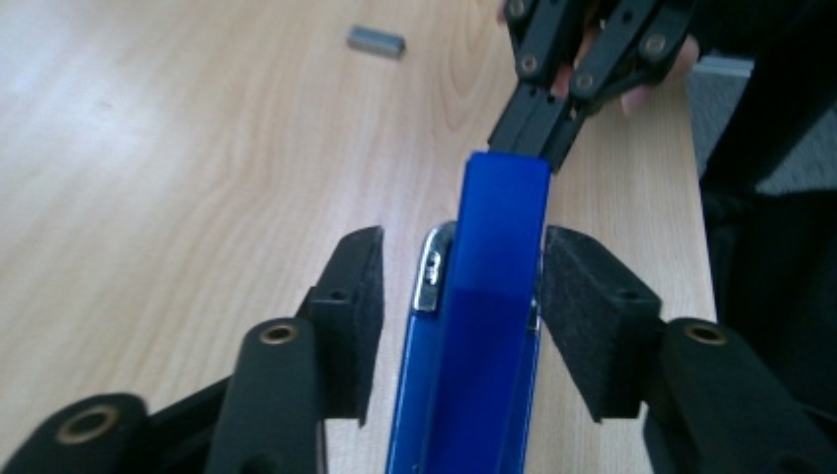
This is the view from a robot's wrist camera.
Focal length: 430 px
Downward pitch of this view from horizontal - 62 degrees
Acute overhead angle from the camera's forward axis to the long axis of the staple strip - 67 degrees
